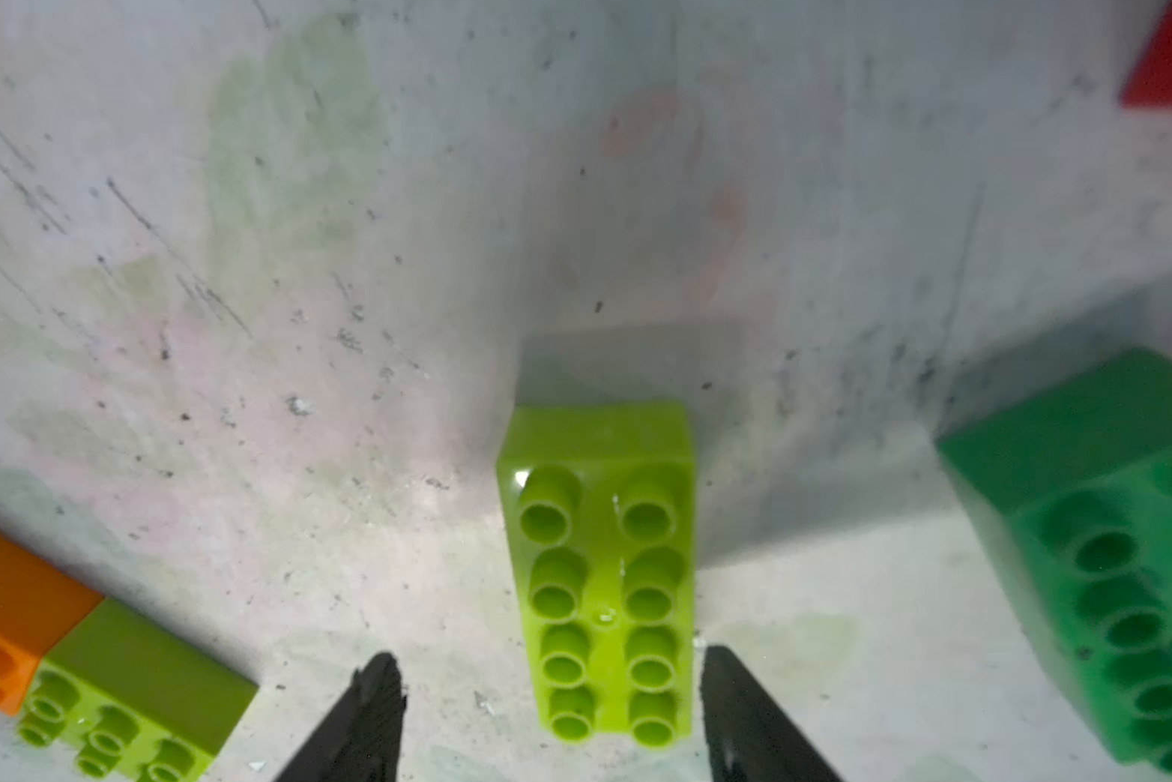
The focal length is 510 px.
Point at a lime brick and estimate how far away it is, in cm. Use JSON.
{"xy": [130, 693], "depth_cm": 13.0}
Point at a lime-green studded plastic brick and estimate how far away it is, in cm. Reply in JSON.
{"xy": [594, 468], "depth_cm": 8.1}
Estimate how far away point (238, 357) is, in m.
0.105
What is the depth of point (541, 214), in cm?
8.4
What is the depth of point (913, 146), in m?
0.073
